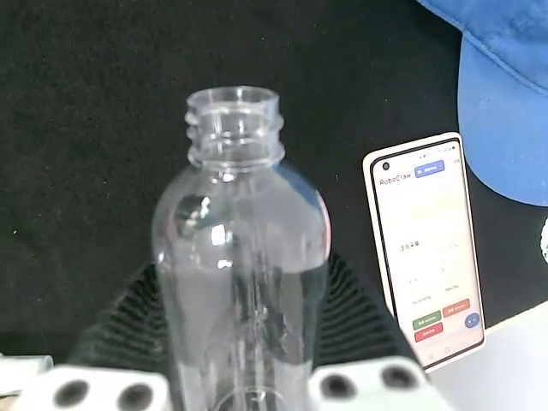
Does the blue cap at (503, 73) sit sideways between the phone and the image's left edge?
no
If you slide a sheet of paper up over the printed photo from its bottom edge, which of the blue cap at (503, 73) or the phone gets hidden first?
the phone
Which side of the blue cap at (503, 73) is the phone not on, right or left?
right
